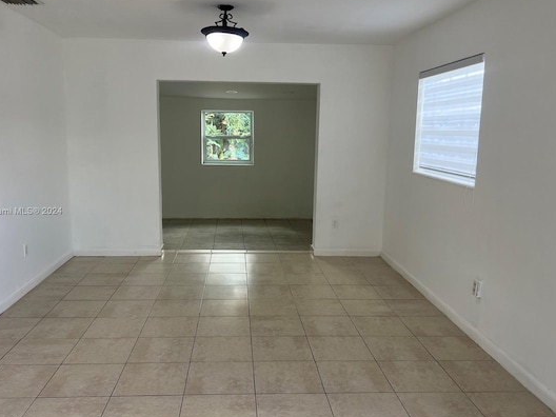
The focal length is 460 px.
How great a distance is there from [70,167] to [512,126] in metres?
4.04

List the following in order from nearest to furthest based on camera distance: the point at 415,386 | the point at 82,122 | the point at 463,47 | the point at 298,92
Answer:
the point at 415,386 < the point at 463,47 < the point at 82,122 < the point at 298,92

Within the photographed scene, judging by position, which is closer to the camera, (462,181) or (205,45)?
(462,181)

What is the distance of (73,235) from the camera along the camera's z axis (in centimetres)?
480

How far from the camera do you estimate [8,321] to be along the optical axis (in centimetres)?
316

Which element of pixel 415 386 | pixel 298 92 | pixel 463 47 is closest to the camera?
pixel 415 386

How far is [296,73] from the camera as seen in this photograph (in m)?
4.73

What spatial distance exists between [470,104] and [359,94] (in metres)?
1.78

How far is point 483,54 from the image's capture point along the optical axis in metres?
2.97

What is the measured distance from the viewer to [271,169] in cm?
804

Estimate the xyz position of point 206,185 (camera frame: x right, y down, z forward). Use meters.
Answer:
(-1.25, -0.40, 7.96)

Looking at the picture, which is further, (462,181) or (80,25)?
(80,25)

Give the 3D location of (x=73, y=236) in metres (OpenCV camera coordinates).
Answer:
(-2.19, 0.30, 4.80)

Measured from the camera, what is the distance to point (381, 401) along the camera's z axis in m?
2.33

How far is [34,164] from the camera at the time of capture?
3.81m

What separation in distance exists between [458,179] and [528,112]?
892mm

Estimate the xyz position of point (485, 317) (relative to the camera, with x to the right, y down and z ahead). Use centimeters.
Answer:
(132, 69, 294)

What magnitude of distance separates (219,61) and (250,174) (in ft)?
11.5

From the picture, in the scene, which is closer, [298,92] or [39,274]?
[39,274]

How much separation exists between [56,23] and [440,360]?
3.98 meters

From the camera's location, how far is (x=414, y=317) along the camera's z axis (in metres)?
3.43

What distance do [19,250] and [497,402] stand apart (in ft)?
11.3

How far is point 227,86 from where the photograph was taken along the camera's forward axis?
6.24 metres
